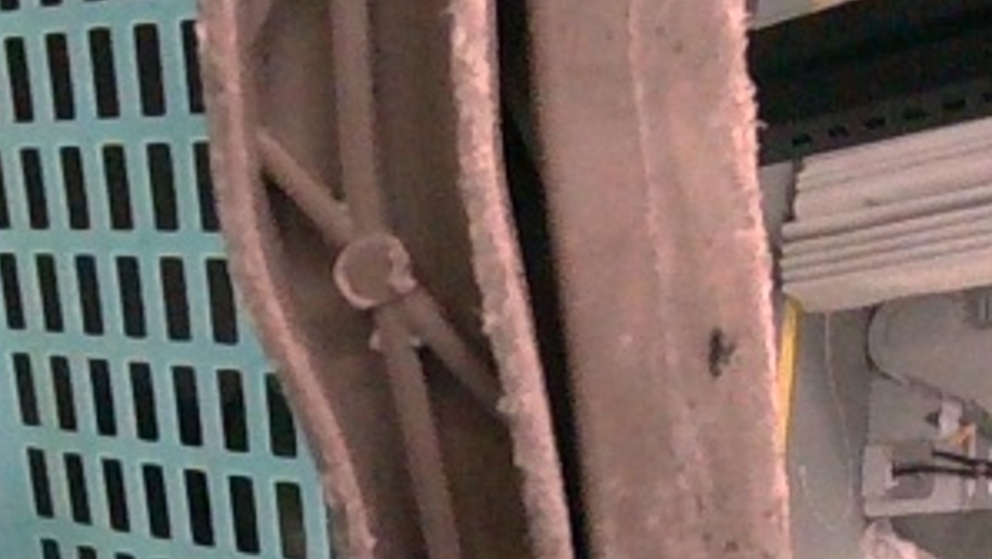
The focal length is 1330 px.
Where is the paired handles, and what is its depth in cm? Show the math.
Pixel: (597, 504)
Opposite edges: (323, 471), (775, 446)
Apparent span = √((775 - 323)² + (471 - 446)²) = 453 px
Real span ≈ 2.6 cm
Depth = focal length × real span / apparent span = 1330 × 2.6 / 453 = 7.6 cm
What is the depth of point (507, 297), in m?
0.072
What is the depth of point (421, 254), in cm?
7.7
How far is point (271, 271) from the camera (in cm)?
7.6
